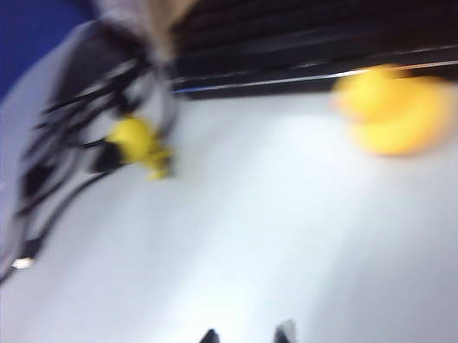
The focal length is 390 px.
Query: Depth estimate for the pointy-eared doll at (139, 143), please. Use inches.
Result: Around 10.9in
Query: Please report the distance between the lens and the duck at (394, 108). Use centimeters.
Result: Around 19.9cm
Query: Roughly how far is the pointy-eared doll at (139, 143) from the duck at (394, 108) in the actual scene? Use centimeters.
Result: Around 17.5cm
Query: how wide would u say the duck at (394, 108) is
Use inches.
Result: Around 2.7in
